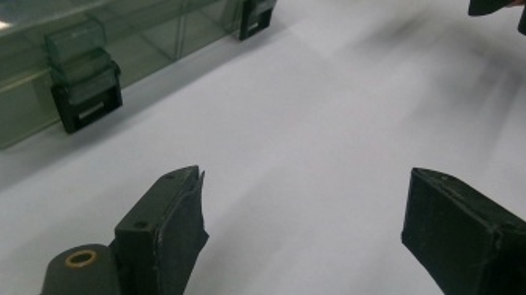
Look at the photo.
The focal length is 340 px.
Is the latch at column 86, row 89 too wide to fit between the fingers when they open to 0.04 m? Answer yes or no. No.
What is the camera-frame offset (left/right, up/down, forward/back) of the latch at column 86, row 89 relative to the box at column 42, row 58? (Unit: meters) right 0.007; down 0.007; forward 0.015
